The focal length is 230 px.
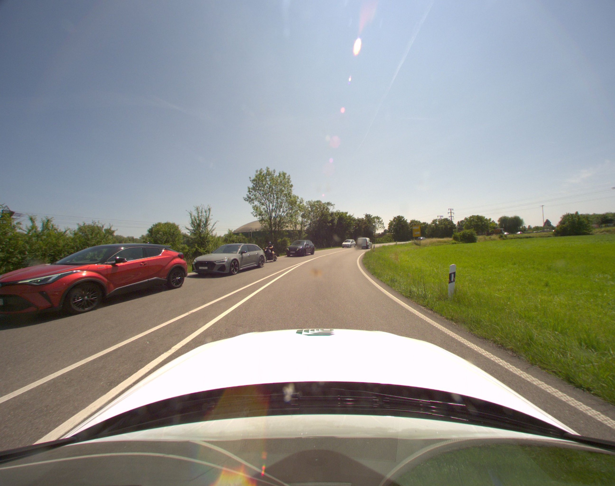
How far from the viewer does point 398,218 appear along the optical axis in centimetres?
7664

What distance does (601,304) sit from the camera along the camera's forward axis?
621cm

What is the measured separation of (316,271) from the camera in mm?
11309

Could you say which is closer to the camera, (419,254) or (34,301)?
(34,301)

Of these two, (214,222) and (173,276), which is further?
(214,222)

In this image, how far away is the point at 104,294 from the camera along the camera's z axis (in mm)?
5617

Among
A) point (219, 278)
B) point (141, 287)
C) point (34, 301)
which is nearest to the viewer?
point (34, 301)

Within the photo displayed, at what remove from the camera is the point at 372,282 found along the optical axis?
840 centimetres

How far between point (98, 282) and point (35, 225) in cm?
1261

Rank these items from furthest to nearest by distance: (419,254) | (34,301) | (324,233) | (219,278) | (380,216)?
(380,216) → (324,233) → (419,254) → (219,278) → (34,301)

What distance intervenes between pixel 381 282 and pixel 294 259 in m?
11.1

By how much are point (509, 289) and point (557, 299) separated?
1584mm

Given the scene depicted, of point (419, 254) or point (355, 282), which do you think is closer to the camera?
point (355, 282)

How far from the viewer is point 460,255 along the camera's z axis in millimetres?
25627

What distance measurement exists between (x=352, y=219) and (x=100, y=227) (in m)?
41.2

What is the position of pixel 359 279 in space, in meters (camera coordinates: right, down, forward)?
(1.86, 1.45, 8.92)

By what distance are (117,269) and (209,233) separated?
493 inches

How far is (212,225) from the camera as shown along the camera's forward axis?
18.7 metres

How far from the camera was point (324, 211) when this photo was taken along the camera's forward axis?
42629 millimetres

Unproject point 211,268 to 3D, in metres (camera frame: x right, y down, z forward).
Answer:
(-4.48, 1.18, 10.27)

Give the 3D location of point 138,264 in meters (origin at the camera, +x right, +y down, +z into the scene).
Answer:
(-4.88, 0.65, 6.48)

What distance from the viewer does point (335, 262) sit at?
1590 centimetres

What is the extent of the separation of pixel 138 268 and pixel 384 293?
6.93 meters
